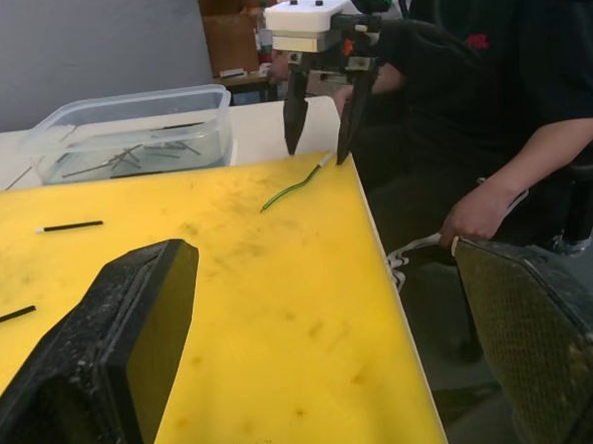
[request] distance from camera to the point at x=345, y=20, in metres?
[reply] 0.267 m
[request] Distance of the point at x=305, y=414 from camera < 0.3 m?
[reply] yep
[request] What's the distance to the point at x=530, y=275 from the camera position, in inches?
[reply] 2.9 in
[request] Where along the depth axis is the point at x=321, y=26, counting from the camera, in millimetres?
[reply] 259 mm
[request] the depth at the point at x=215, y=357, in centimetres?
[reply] 20.7 cm
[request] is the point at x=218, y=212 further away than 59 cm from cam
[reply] nope
